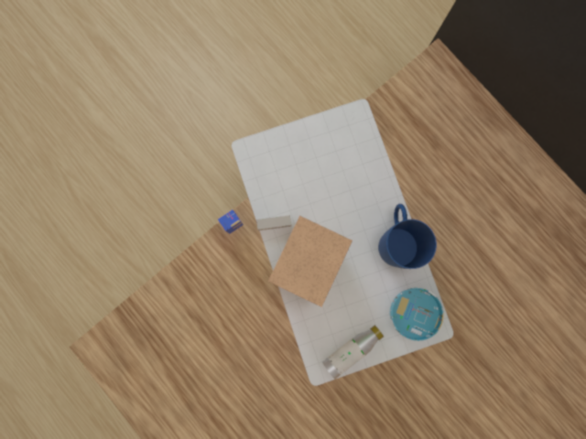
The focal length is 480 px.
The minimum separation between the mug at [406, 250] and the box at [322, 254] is 7.7 centimeters.
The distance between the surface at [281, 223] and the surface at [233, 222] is 10.3 centimeters.
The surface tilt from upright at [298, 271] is 90 deg.
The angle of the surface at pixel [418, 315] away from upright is 90 deg.
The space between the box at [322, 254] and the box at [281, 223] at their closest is 1.5 centimeters.
